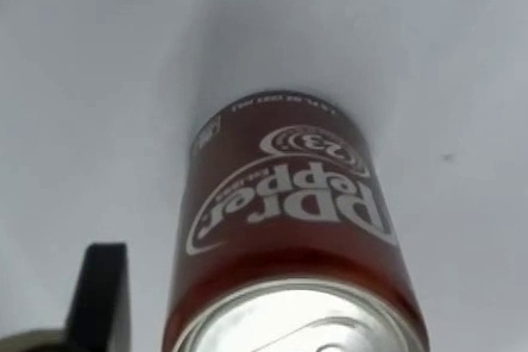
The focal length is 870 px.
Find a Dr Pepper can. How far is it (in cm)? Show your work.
Location: (294, 350)
Opposite edges: (170, 312), (401, 254)
Span in the image = √((401 - 170)² + (312 - 254)²) = 238 px
True span ≈ 5.1 cm
Depth = focal length · true span / span in the image = 870 · 5.1 / 238 = 18.6 cm
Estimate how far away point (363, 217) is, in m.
0.19
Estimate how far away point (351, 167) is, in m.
0.22
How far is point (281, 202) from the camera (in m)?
0.19
